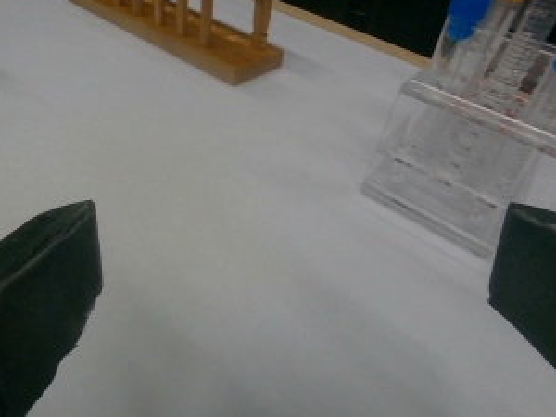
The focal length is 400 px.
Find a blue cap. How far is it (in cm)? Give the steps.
Pixel: (471, 0)
Edge pixels: (448, 7), (480, 17)
Size in pixels = sqrt((480 - 448)^2 + (17 - 7)^2) = 34 px
Actual size ≈ 1.4 cm
Depth = focal length * actual size / size in pixels = 400 * 1.4 / 34 = 16.5 cm
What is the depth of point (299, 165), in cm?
26.1
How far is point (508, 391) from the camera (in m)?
0.16
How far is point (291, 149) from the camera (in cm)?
27.4
